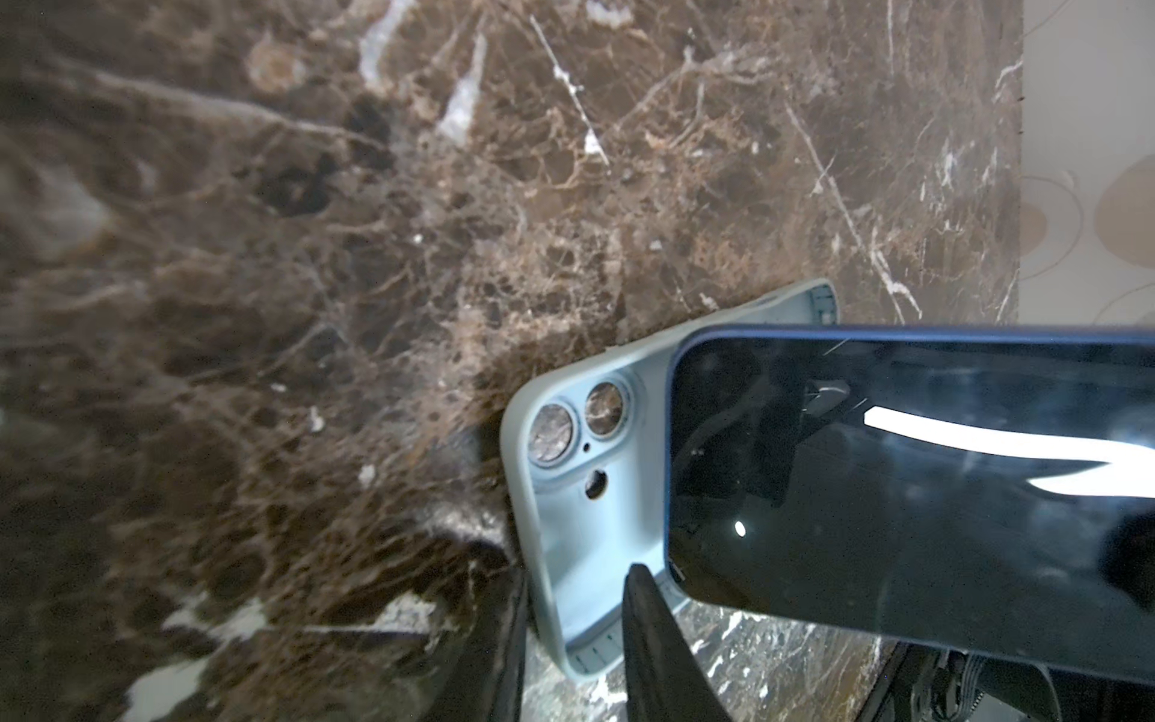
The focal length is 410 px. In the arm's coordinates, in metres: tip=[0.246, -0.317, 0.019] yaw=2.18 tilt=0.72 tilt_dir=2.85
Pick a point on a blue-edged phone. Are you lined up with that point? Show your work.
Blue-edged phone: pixel (912, 479)
Where the gripper would land if it went straight down: (558, 586)
Gap right in the image ≈ 0.055 m
Gap up in the image ≈ 0.028 m
Image right, in the arm's axes = (cos(yaw), sin(yaw)) = (cos(2.18), sin(2.18)) = (-0.572, 0.820)
Image up, in the arm's axes = (-sin(yaw), cos(yaw)) = (-0.820, -0.572)
Move = gap right * image right + gap up * image up = 0.055 * (-0.572, 0.820) + 0.028 * (-0.820, -0.572) = (-0.054, 0.029) m
Goal = tip + move = (0.246, -0.317) + (-0.054, 0.029) = (0.192, -0.288) m
Length of the move = sqrt((-0.054)^2 + 0.029^2) = 0.061 m
Lined up (within 0.02 m)? 0.061 >= 0.02, so no
